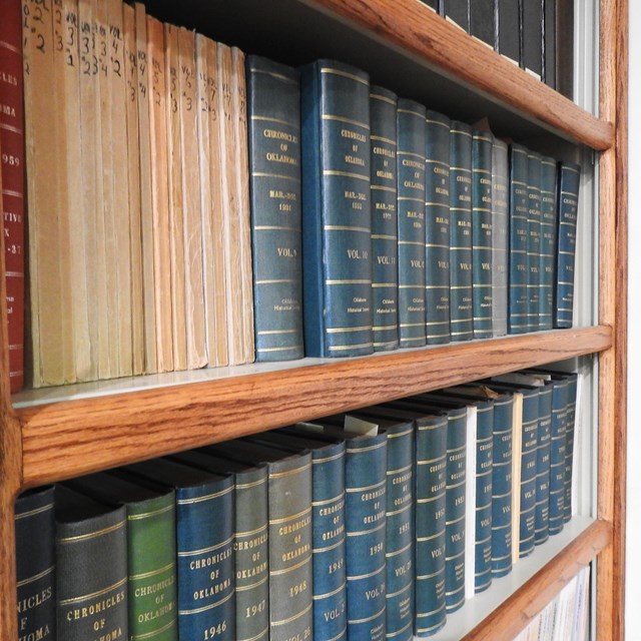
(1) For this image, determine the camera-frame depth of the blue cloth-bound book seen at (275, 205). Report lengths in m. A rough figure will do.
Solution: It's roughly 0.76 m from the lens.
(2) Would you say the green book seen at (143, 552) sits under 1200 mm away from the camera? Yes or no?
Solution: Yes.
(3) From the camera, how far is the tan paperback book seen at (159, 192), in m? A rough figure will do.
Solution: 0.69 m or so.
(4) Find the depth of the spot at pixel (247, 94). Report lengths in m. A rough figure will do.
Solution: Approximately 0.75 m.
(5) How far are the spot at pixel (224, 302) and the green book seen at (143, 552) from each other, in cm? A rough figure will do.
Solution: ~21 cm
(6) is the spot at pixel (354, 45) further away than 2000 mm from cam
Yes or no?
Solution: No.
